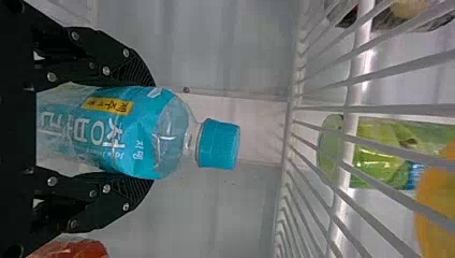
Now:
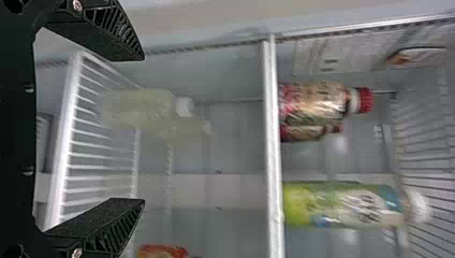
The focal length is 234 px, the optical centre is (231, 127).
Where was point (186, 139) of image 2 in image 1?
out of view
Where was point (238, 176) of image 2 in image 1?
[223, 101]
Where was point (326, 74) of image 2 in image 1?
out of view
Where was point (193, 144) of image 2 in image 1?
[141, 32]
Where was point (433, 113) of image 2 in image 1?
out of view
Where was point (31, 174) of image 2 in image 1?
on the gripper
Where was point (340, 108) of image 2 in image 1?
out of view
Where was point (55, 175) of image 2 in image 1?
out of view
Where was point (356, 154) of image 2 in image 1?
[442, 82]
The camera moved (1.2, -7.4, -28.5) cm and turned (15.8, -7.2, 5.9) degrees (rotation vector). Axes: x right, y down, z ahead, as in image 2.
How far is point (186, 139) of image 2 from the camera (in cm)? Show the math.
In image 1: out of view, so can't triangulate
Depth ≈ 49.3 cm
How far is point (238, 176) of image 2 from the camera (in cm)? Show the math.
In image 1: (223, 101)
Lens distortion: small
Without the rotation = (223, 101) rotated by (-15.8, 7.2, -5.9) degrees = (253, 165)
Parallax in x = 253 - 238 = 15 px
Pixels from centre = 253 - 231 = 22 px
Depth = (focal length × move right - pixels from centre × move ahead) / parallax = (234 × 1.2 - 22 × (-28.5)) / 15 = (280.8 - (-627)) / 15 = 907.8 / 15 = 60.5 cm
